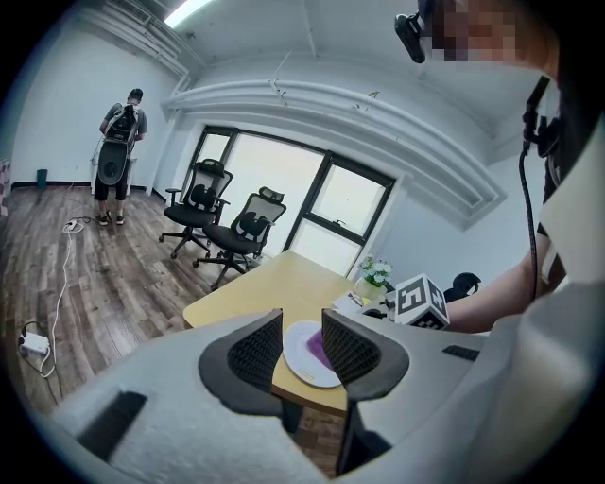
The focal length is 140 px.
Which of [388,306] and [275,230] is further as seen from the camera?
[275,230]

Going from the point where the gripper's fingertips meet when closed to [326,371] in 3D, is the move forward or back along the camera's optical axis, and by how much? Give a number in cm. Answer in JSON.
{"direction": "forward", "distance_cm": 9.8}

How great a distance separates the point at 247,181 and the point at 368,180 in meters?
1.788

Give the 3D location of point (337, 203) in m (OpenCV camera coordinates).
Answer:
(0.478, -0.481, 1.844)

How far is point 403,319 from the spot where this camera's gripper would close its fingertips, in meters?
0.158

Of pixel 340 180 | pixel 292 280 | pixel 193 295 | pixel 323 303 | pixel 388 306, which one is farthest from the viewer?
pixel 340 180

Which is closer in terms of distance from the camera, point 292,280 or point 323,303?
point 323,303

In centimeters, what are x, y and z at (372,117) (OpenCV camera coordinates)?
(66.6, -115.1, 101.9)

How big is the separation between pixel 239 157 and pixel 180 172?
138.3cm

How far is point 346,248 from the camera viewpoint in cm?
188.4

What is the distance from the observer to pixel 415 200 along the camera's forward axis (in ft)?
4.355

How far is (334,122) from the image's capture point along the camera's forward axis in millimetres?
1371

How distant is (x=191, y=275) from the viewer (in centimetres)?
116.3

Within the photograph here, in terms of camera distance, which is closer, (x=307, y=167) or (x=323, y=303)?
(x=323, y=303)

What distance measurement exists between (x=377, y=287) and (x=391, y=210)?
1.197m

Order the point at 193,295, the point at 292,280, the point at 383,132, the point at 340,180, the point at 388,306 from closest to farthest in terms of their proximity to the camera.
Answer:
the point at 388,306
the point at 292,280
the point at 193,295
the point at 383,132
the point at 340,180

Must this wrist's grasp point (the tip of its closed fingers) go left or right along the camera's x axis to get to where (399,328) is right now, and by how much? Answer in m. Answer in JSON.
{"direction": "right", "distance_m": 0.051}

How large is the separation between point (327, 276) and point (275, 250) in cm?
152.4

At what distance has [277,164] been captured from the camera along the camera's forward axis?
195.2 centimetres

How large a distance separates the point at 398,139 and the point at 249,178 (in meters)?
2.063

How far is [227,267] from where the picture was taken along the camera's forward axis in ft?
4.432

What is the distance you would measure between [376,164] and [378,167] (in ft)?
0.189

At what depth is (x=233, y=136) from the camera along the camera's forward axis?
201.5 centimetres

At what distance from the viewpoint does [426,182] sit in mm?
1264

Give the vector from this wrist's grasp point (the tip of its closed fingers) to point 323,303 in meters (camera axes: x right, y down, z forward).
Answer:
(0.061, 0.152, 0.320)

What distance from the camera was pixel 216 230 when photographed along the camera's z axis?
1.264 m

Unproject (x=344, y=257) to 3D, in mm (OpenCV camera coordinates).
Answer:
(582, 246, 1904)
